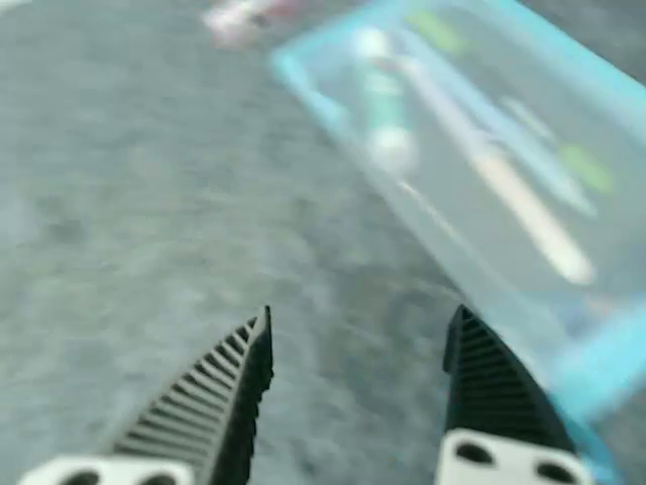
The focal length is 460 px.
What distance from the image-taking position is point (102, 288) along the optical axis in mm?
203

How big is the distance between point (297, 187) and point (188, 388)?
12.2 centimetres

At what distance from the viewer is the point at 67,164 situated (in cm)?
22.3

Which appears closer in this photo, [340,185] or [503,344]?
[503,344]

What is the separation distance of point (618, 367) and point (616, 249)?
4.6 centimetres

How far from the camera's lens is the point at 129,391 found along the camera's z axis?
0.19 meters

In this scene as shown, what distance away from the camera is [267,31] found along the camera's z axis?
22.5 centimetres

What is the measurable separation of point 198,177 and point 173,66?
6.3cm

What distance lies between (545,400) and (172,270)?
15.6 centimetres

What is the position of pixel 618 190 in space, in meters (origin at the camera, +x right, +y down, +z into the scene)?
(0.123, -0.021, 0.187)

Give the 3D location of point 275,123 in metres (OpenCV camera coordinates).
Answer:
(-0.019, -0.055, 0.212)

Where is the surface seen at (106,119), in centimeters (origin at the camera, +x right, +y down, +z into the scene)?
(-10.3, -6.0, 22.6)

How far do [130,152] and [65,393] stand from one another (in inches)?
4.37

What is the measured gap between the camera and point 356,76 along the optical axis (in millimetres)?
212

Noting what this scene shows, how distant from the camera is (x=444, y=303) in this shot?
183mm

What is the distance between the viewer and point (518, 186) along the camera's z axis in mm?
191

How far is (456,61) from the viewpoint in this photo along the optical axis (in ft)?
0.68

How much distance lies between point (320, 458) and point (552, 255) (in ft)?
0.40

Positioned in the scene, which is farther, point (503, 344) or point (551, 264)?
point (551, 264)

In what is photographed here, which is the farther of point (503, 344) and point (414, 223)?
point (414, 223)

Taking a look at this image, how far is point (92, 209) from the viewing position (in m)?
0.21
